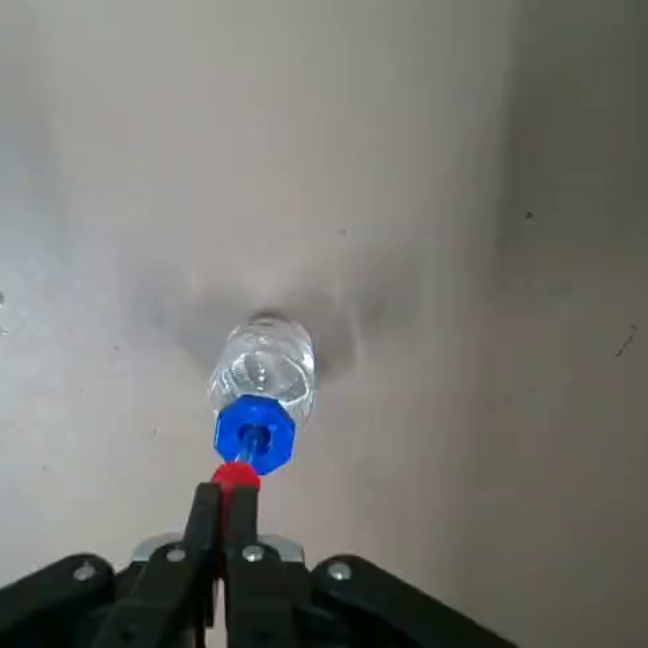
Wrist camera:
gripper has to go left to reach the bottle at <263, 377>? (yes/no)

no

